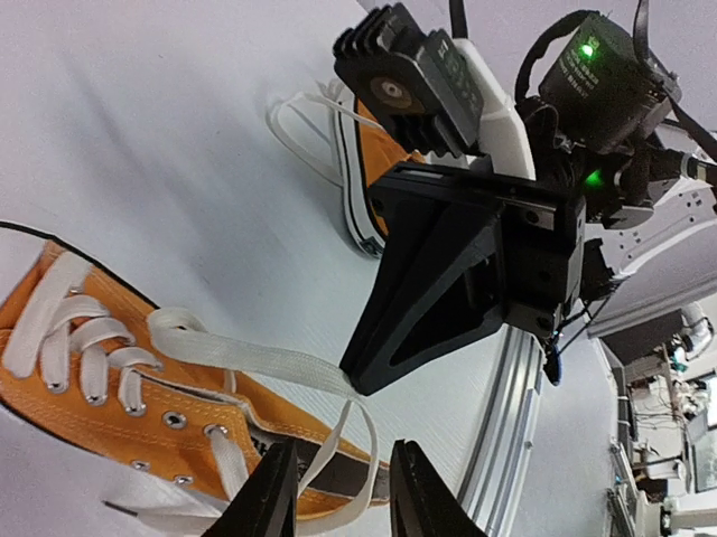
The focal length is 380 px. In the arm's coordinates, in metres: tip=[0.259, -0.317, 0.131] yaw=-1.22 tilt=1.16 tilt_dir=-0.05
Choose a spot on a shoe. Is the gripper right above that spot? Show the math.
Shoe: pixel (123, 377)
Going straight down, the gripper lands at: (241, 456)
Error right in the image ≈ -0.050 m
Error up in the image ≈ 0.023 m
Image right, in the arm's axes = (cos(yaw), sin(yaw)) = (cos(-1.22), sin(-1.22)) = (0.344, -0.939)
Image up, in the arm's axes = (-sin(yaw), cos(yaw)) = (0.939, 0.344)
Move = error right × image right + error up × image up = -0.050 × (0.344, -0.939) + 0.023 × (0.939, 0.344) = (0.004, 0.055) m
Target = tip + move = (0.259, -0.317) + (0.004, 0.055) = (0.263, -0.262) m
Distance to move = √(0.004² + 0.055²) = 0.055 m
Lined up (within 0.02 m)? 0.055 ≥ 0.02, so no
